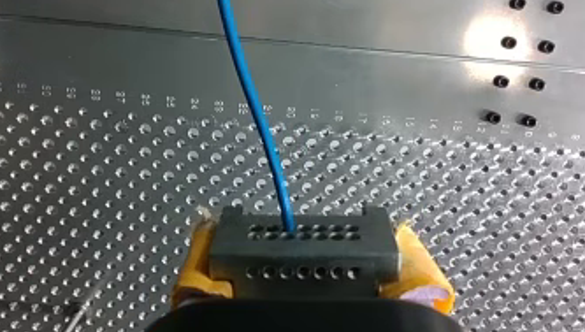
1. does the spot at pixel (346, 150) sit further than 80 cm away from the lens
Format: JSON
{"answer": false}
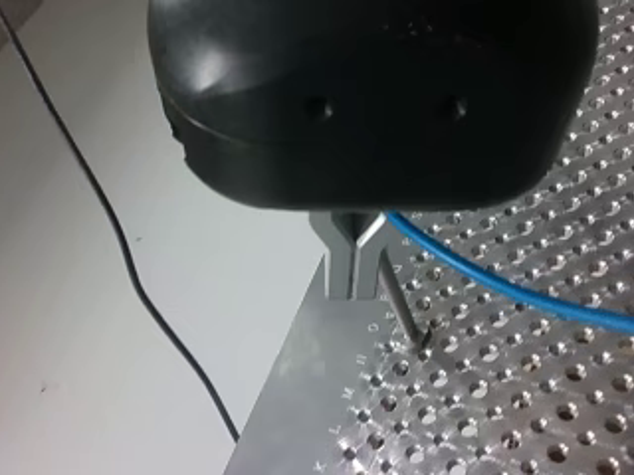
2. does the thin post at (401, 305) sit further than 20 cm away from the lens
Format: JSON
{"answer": true}
